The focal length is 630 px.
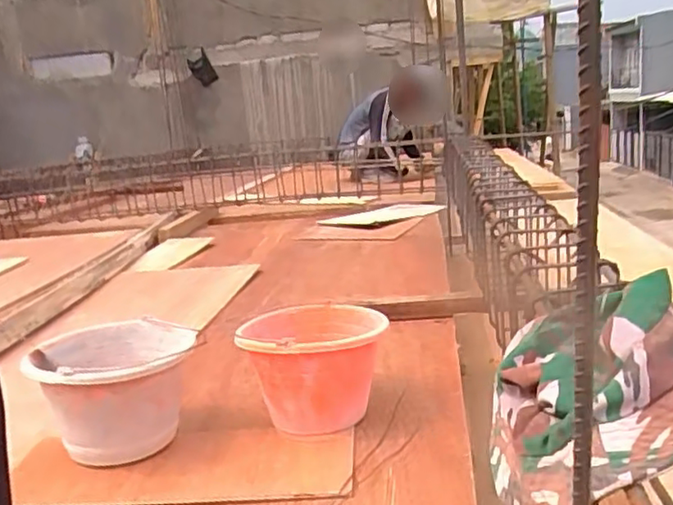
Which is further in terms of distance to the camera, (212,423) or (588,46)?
(212,423)

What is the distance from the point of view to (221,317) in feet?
5.582

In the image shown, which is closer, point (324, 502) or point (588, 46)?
point (588, 46)

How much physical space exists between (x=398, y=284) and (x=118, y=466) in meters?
1.210

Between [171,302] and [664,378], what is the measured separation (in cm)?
173.6

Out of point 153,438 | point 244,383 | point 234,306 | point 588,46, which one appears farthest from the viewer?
point 234,306

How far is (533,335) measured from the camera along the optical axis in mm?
597

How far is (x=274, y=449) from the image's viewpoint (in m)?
1.006

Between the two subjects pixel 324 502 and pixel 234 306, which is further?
pixel 234 306

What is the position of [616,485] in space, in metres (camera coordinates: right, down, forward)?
(0.181, 0.151, 0.403)

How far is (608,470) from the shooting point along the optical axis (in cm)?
41.4

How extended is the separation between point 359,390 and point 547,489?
576 mm

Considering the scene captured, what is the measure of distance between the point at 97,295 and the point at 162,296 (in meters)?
0.200

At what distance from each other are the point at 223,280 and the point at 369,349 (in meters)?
1.203

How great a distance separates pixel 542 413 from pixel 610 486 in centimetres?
12.1

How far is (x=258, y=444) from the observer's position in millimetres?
1026

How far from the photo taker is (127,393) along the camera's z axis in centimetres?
93.7

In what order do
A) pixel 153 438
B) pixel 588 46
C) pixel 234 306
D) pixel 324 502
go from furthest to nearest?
1. pixel 234 306
2. pixel 153 438
3. pixel 324 502
4. pixel 588 46

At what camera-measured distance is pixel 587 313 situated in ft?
1.165

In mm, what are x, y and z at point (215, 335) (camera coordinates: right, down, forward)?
(-300, 208, 1577)

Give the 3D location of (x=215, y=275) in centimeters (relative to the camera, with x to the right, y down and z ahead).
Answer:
(-42.1, 8.1, 219.8)

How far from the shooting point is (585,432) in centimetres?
37.4

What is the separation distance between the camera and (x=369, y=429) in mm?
1039
